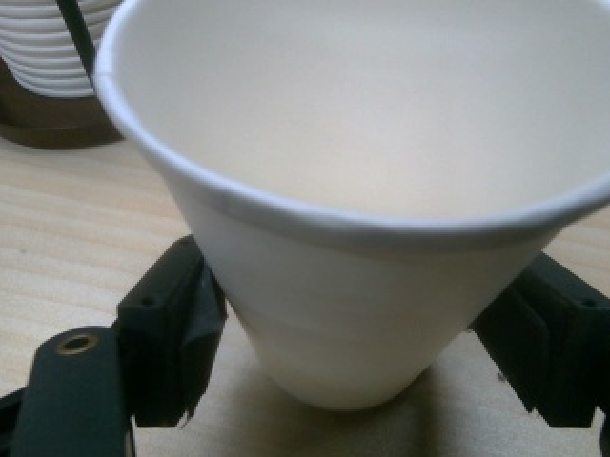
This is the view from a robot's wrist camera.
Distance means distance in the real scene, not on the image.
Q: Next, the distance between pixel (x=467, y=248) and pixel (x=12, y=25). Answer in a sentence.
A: My estimate is 8 inches.
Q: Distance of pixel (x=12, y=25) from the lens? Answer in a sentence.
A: Its depth is about 6 inches.
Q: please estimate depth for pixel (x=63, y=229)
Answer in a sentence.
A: I'd estimate 6 inches.
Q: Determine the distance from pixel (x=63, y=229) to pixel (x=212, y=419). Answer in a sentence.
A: That's roughly 4 inches.
